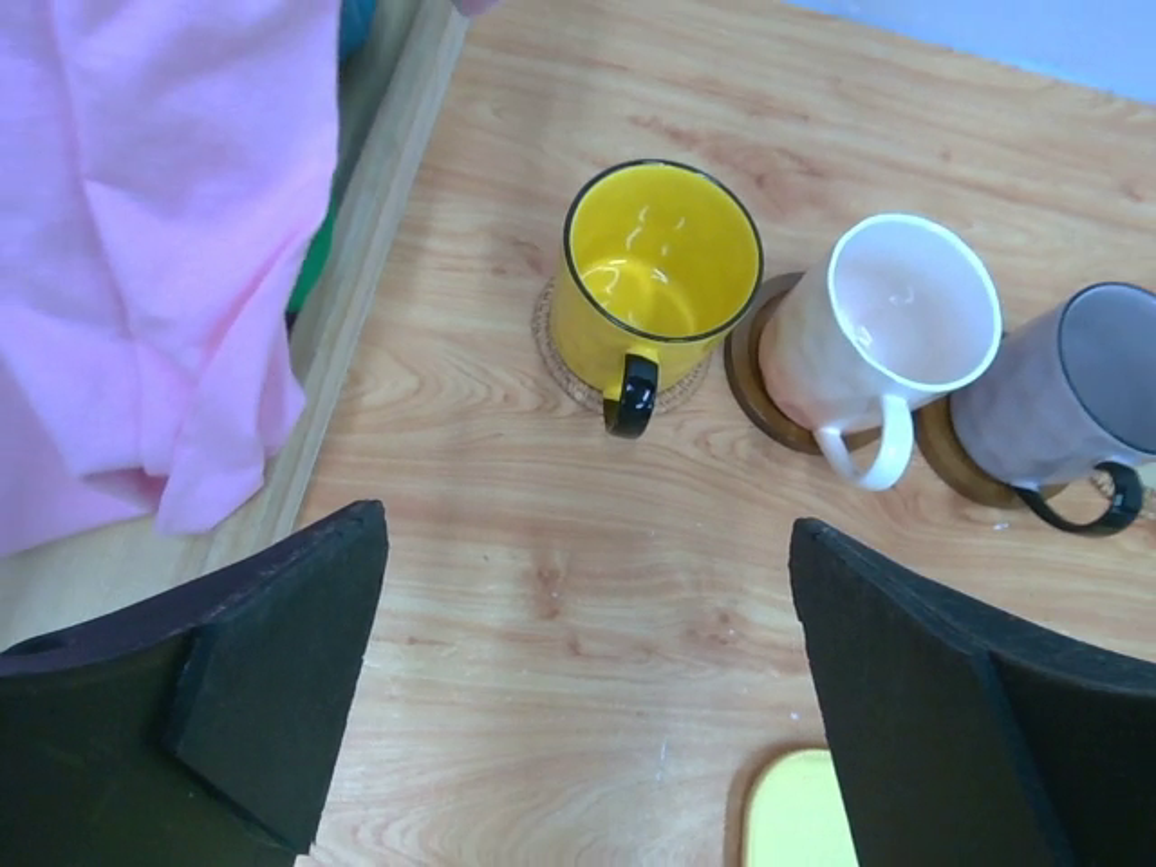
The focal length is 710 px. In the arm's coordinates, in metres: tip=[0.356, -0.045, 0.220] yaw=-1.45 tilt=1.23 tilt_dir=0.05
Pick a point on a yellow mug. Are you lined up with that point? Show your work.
Yellow mug: pixel (654, 273)
Going straight down, the gripper lands at: (509, 621)
Error right in the image: about 0.066 m
Error up in the image: about 0.186 m
Image right, in the arm's axes = (cos(yaw), sin(yaw)) = (cos(-1.45), sin(-1.45)) = (0.121, -0.993)
Image up, in the arm's axes = (-sin(yaw), cos(yaw)) = (0.993, 0.121)
Move = error right * image right + error up * image up = 0.066 * (0.121, -0.993) + 0.186 * (0.993, 0.121) = (0.193, -0.043) m
New position = tip + move = (0.356, -0.045) + (0.193, -0.043) = (0.549, -0.088) m
Distance to move = sqrt(0.193^2 + (-0.043)^2) = 0.198 m
Lined up (within 0.02 m)? 0.198 >= 0.02, so no
